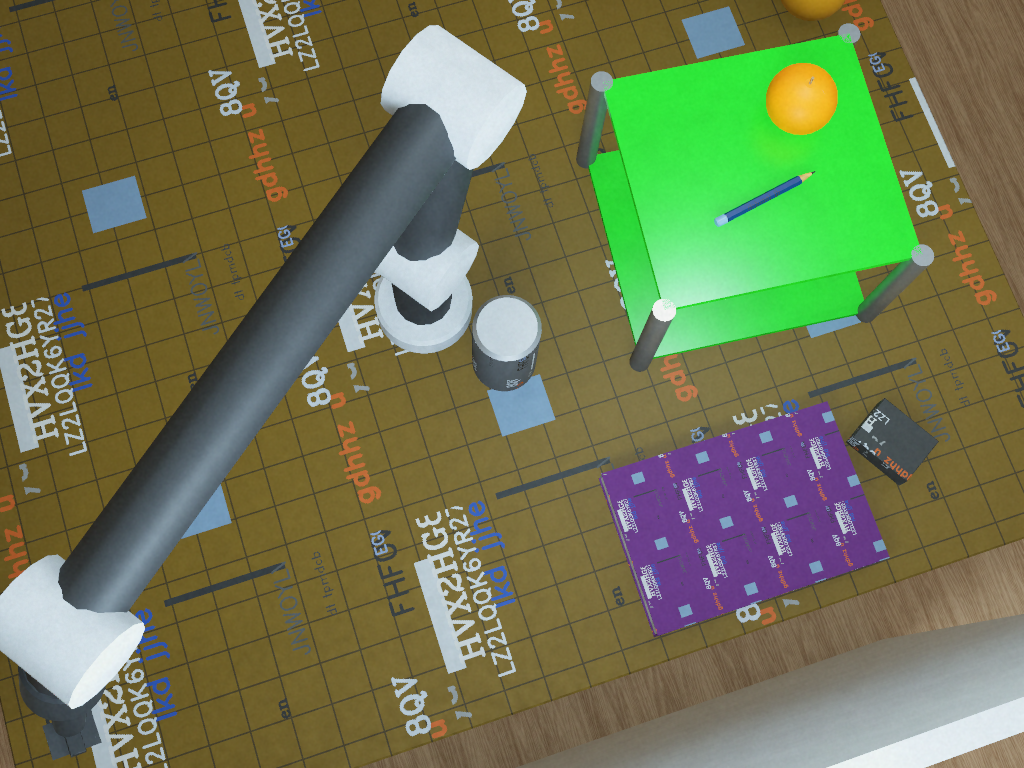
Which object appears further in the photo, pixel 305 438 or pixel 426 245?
pixel 305 438

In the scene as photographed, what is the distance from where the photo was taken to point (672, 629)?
3.962 ft

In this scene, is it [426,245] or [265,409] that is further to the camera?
[426,245]

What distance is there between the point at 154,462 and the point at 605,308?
56.5cm

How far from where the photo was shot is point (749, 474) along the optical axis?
1249 millimetres

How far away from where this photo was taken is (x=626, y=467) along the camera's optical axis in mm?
1247

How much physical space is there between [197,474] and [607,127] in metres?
0.671

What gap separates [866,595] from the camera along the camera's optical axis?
2.122 metres

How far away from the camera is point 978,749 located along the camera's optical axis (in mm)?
2063

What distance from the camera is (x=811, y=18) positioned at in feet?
4.532

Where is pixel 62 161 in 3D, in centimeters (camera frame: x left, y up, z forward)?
(48.3, 23.9, 134.1)

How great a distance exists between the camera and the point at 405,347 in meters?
1.287

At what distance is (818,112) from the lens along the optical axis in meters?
1.136

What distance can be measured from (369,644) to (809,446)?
1.576 ft

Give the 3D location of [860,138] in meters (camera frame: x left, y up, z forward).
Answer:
(-0.331, 0.233, 1.186)

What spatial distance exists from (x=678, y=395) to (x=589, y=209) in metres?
0.225

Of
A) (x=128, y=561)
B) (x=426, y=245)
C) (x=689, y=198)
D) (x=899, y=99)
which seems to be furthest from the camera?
(x=899, y=99)
